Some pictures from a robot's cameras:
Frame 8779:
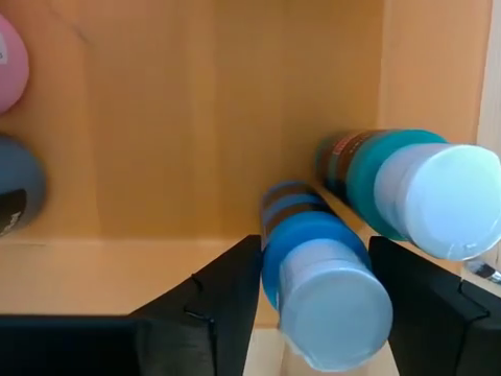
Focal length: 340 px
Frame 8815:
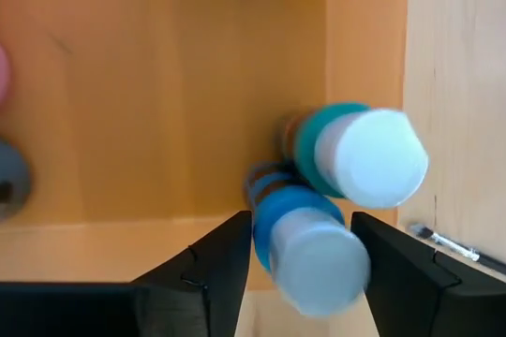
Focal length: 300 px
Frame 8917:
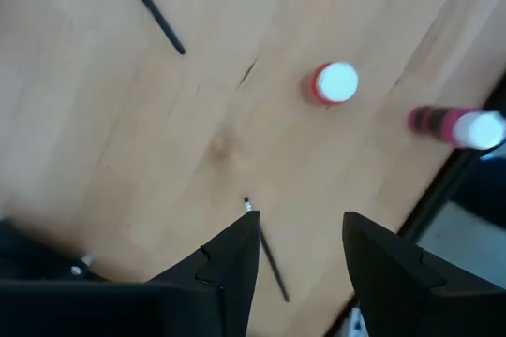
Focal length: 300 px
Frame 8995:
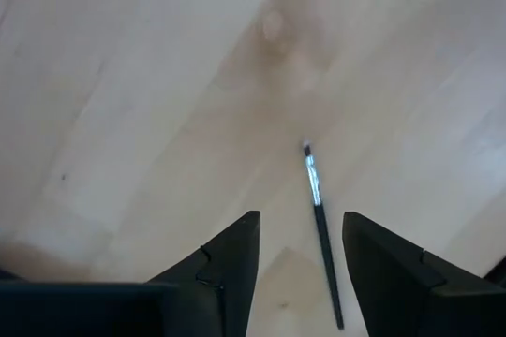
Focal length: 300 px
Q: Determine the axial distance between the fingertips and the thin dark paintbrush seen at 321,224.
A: 72mm.
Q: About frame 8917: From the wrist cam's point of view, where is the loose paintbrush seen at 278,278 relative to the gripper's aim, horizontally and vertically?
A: 4mm left and 186mm down.
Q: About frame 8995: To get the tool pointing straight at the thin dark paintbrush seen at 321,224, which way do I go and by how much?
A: 21mm right and 42mm down.
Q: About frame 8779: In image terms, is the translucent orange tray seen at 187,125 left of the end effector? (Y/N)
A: Y.
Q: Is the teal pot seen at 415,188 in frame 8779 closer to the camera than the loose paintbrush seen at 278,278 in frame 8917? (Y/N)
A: Y.
